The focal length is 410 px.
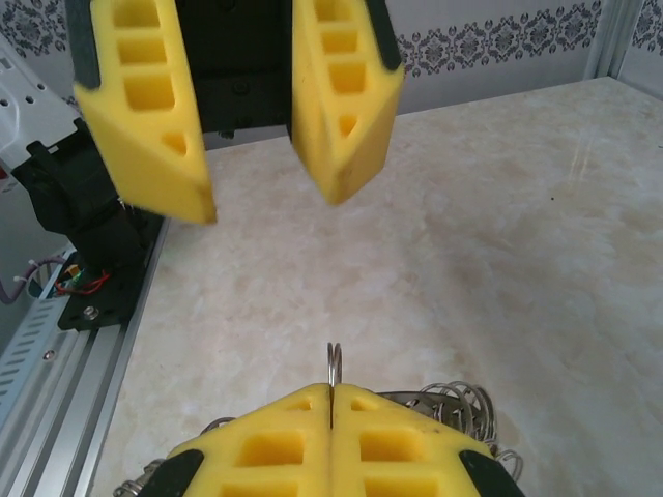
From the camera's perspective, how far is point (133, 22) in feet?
0.34

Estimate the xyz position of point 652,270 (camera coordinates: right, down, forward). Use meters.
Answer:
(0.280, 0.016, 0.352)

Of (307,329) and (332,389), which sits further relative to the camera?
(307,329)

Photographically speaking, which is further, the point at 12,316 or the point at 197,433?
the point at 12,316

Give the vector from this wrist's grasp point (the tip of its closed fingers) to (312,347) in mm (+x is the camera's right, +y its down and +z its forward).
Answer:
(-17, 44, 249)

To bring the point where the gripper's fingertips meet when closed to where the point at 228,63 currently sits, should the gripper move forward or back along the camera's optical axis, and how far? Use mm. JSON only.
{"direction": "forward", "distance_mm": 51}

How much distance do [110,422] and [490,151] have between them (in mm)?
518

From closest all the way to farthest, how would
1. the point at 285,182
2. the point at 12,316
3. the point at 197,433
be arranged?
1. the point at 197,433
2. the point at 12,316
3. the point at 285,182

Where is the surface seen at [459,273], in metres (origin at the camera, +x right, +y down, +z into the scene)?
(0.120, 0.020, 0.382)

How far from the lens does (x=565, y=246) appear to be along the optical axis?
388 millimetres

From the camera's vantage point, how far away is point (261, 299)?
0.39 metres

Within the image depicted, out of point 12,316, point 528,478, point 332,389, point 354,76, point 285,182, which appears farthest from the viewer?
point 285,182

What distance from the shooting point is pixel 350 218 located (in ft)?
1.54

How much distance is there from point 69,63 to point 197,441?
73.6 cm

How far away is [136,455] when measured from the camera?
0.953ft

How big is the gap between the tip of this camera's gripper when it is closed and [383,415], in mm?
21

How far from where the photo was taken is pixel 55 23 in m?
0.58

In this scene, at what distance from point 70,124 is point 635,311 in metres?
0.51

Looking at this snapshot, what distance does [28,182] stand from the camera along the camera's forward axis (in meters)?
0.35

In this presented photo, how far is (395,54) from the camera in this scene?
0.11 metres

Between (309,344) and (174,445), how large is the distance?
0.409 feet

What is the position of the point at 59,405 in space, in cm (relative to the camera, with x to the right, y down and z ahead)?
(-22.4, 12.6, 33.2)

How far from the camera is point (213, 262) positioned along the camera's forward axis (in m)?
0.44

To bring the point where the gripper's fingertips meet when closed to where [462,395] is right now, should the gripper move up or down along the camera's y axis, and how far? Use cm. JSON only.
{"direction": "down", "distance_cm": 6.5}

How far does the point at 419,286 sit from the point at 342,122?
0.961 feet

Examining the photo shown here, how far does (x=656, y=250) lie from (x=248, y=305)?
381 mm

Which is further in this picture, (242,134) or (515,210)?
(242,134)
